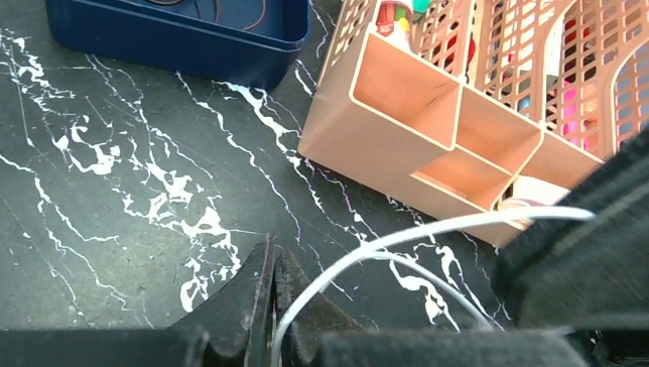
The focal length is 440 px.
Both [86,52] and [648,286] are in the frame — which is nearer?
[648,286]

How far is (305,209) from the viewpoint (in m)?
0.345

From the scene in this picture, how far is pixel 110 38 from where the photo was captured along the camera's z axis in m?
0.295

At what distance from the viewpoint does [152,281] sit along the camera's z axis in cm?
27.4

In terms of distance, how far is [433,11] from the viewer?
46.5cm

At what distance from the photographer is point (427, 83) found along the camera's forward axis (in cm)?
34.4

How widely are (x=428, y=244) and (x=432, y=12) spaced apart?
0.763 ft

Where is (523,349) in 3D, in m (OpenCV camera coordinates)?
(0.015, 0.013, 0.034)

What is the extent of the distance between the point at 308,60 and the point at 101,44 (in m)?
0.175

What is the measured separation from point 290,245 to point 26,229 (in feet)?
0.584

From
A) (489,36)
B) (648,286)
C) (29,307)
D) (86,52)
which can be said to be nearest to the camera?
(648,286)

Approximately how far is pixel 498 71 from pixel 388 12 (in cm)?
13.1

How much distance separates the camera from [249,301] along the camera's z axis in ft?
0.302

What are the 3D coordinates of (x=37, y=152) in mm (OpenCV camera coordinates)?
(-189, -21, 269)

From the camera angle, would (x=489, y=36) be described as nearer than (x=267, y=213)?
No

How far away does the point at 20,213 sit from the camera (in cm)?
25.3

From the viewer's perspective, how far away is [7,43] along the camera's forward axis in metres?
0.284

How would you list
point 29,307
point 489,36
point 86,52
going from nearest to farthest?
point 29,307
point 86,52
point 489,36

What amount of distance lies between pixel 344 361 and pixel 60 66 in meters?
0.339

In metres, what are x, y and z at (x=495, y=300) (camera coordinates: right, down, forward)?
(0.151, 0.105, 0.398)

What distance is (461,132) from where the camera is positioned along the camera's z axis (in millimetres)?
377

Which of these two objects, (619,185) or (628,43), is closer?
(619,185)

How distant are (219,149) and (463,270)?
23.6 cm
